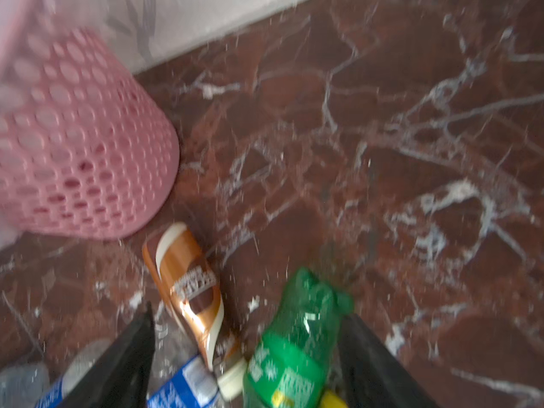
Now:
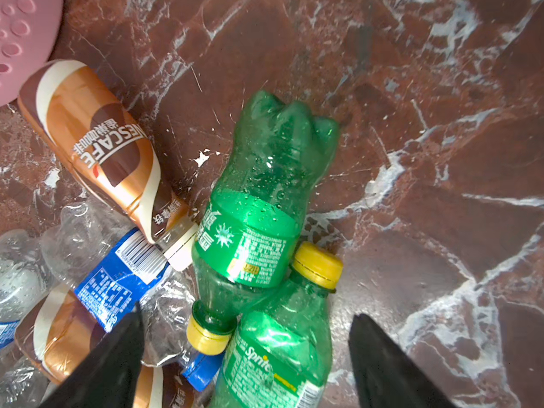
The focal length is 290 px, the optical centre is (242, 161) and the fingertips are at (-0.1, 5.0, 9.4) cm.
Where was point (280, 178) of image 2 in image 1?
[312, 333]
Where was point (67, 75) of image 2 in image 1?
[178, 235]
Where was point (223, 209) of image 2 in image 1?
[271, 349]
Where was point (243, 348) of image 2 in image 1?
out of view
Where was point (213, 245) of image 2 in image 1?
[262, 377]
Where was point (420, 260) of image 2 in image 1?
out of view
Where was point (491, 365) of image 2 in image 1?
out of view
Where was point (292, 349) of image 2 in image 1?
out of view
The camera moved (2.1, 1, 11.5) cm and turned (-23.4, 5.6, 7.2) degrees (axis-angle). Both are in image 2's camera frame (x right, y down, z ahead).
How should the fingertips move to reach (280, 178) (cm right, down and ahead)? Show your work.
In image 1: (312, 333)
Lens distortion: small, but non-square pixels can throw off triangulation
Estimated depth ~ 16.2 cm
Right of the camera = (x - centre x) * depth / focal length = (280 - 242) * 16.2 / 290 = 2.1 cm
Down from the camera = (y - centre y) * depth / focal length = (178 - 161) * 16.2 / 290 = 0.9 cm
From the fingertips = (right, down, depth) - fingertips = (2.1, 0.9, 16.2) - (-0.1, 5.0, 9.4) = (2.2, -4.1, 6.8) cm
Between the fingers? no
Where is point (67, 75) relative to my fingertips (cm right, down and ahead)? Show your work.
In image 1: (178, 235)
Lens distortion: small
With the camera's turn undone = (178, 235) rotated by (23.4, -5.6, -7.2) degrees = (152, 124)
Shift in x = 152 - 67 = 85 px
Pixels from centre = 152 - 242 = -90 px
Depth = (focal length * move right - pixels from centre * move ahead) / shift = (290 * 2.1 - (-90) * 11.5) / 85 = (609 - (-1035)) / 85 = 1644 / 85 = 19.3 cm
Right of the camera ~ -11.6 cm
Down from the camera ~ -5.4 cm
From the fingertips = (right, down, depth) - fingertips = (-11.6, -5.4, 19.3) - (-0.1, 5.0, 9.4) = (-11.5, -10.4, 9.9) cm
Between the fingers? no
